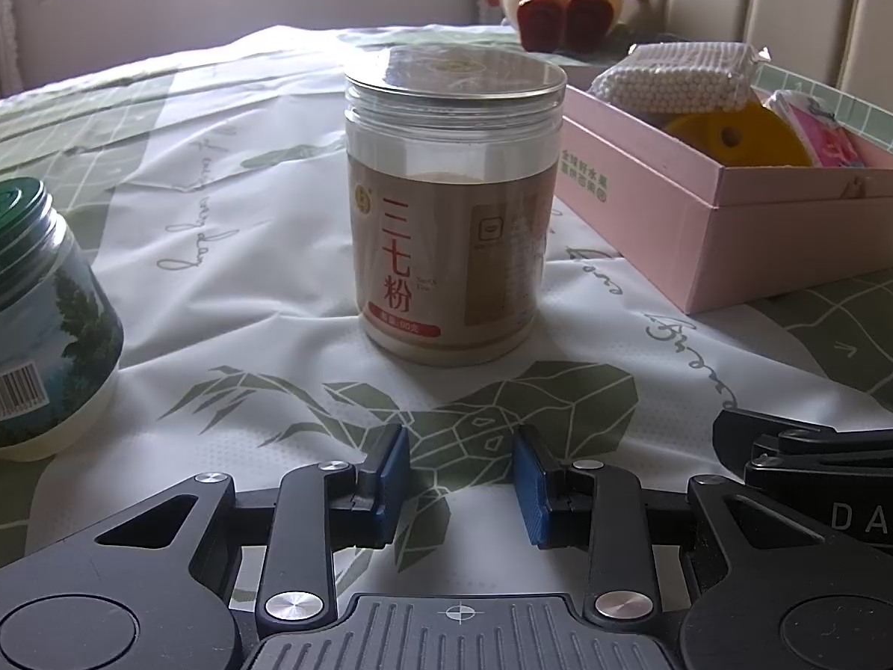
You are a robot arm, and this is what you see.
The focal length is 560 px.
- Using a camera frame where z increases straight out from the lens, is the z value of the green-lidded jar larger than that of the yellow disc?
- no
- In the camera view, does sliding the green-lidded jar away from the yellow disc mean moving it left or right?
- left
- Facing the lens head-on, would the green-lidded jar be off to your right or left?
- right
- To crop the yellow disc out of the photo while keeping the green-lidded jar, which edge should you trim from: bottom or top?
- top
